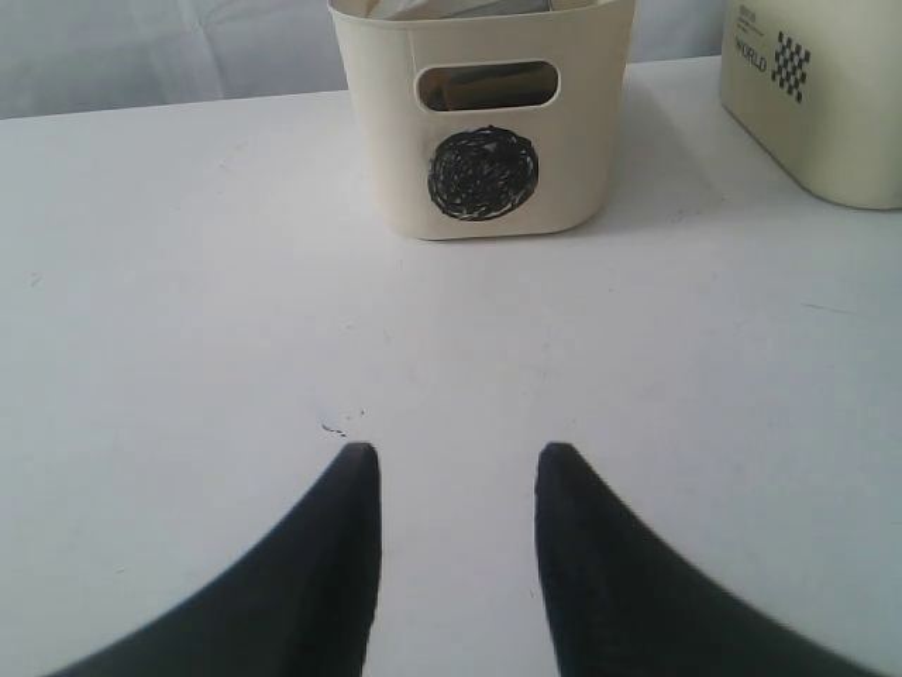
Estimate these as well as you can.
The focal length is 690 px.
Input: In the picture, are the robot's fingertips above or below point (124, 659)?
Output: Above.
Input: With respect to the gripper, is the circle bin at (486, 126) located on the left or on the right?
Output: Right.
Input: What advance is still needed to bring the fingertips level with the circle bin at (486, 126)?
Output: 26.7 centimetres.
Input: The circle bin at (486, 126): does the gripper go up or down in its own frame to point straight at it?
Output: Up.
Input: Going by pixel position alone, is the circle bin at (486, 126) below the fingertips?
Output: No.
